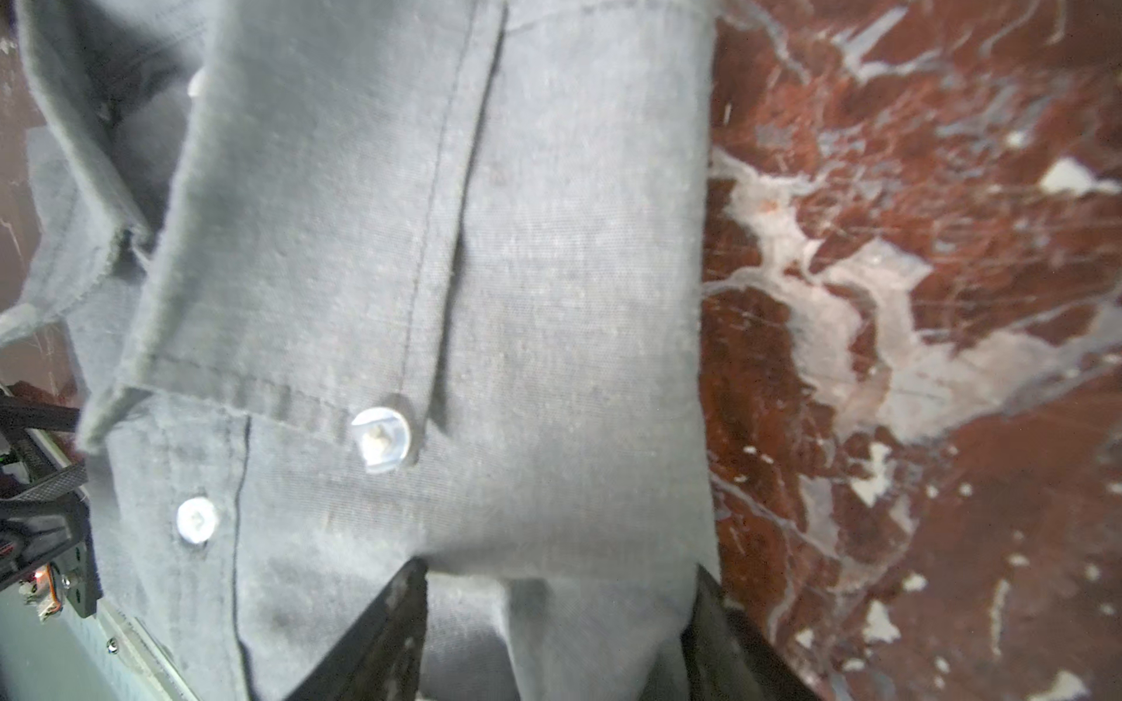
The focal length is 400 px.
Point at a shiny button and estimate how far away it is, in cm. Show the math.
Position in the image: (380, 427)
Endpoints: (371, 408), (396, 466)
Span in pixels = √((396 - 371)² + (466 - 408)²) = 63 px
Actual span ≈ 1.3 cm
Distance from the camera = focal length · actual span / span in pixels = 400 · 1.3 / 63 = 8.3 cm
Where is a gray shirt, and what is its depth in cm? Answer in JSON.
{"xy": [399, 229], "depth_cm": 8.4}
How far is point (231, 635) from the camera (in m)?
0.112
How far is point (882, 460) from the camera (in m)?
0.083
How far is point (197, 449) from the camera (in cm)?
10.8
